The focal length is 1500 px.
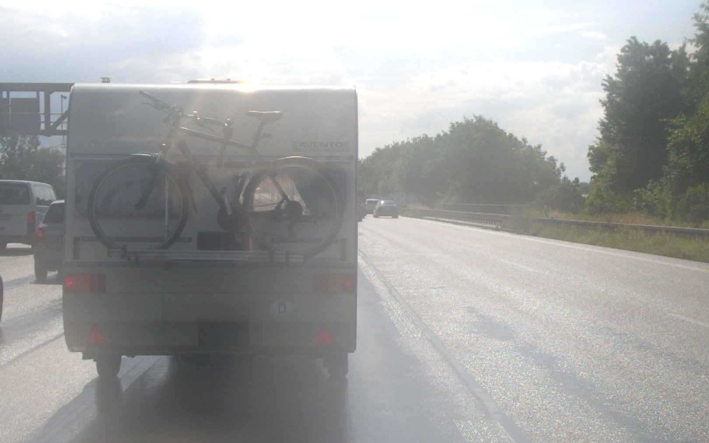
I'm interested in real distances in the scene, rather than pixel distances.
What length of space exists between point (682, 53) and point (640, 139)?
4.56 meters

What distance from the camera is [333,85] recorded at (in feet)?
36.2

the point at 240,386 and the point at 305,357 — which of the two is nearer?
the point at 305,357

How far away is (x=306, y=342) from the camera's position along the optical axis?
35.3 ft

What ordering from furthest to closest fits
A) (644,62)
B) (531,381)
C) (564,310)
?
(644,62)
(564,310)
(531,381)

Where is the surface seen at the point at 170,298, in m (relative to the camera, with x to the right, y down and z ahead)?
(-1.31, 0.54, 10.63)

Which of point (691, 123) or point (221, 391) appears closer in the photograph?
point (221, 391)

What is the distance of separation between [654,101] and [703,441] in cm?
5861

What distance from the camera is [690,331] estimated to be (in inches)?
686

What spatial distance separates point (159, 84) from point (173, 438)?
114 inches

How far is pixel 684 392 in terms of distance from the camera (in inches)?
474

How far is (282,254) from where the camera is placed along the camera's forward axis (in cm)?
1035

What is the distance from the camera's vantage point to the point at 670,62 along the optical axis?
67185 millimetres

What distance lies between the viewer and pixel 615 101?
67918 millimetres

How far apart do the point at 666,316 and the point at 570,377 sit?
672cm

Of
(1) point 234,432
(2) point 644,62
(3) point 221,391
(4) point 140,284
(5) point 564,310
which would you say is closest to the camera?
(1) point 234,432

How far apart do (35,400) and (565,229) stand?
177 feet

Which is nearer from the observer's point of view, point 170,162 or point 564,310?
point 170,162

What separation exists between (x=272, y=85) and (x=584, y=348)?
5.70 m

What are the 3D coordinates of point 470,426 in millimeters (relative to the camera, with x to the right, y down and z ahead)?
(775, 1362, 10047)

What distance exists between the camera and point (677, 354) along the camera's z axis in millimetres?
14753

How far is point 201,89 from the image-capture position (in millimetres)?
10990

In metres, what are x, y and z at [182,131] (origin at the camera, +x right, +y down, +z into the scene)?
(-1.20, -0.62, 10.47)
